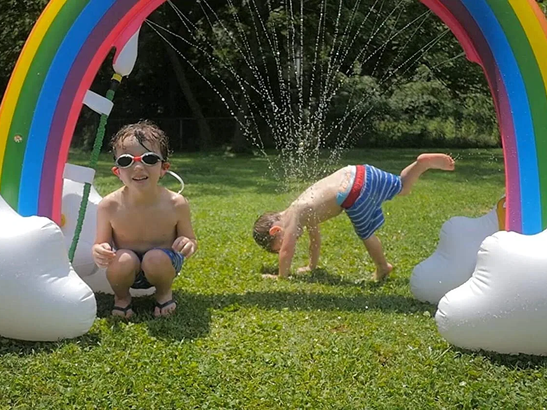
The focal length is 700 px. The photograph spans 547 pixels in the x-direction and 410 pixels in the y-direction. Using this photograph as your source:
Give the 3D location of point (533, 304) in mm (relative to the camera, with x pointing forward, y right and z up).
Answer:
(3306, 1211, -464)

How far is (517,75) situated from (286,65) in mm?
16449

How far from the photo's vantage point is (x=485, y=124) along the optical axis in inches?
892

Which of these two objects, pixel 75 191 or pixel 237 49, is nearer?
pixel 75 191

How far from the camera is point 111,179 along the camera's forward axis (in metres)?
12.0

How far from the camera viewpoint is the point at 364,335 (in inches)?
149

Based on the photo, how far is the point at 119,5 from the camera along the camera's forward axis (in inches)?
160

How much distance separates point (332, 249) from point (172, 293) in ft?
7.30

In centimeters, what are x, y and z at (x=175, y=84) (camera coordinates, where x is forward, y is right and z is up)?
(2157, -300, 371)

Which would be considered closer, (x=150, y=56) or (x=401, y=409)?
(x=401, y=409)

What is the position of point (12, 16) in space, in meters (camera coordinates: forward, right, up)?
(19.79, -7.37, 5.33)

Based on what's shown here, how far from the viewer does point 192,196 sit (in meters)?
10.4

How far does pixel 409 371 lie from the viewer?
328 cm

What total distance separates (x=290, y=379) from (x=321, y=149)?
16.1m

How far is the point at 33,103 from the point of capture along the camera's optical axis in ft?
13.3

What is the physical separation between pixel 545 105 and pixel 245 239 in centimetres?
350

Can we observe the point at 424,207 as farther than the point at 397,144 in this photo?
No

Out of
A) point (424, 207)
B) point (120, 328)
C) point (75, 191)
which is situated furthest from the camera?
point (424, 207)

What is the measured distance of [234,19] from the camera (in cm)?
1875

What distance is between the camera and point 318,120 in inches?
779

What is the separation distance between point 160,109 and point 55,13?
1804 centimetres

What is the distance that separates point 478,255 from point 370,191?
1.58 metres

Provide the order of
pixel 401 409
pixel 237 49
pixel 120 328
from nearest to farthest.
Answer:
1. pixel 401 409
2. pixel 120 328
3. pixel 237 49
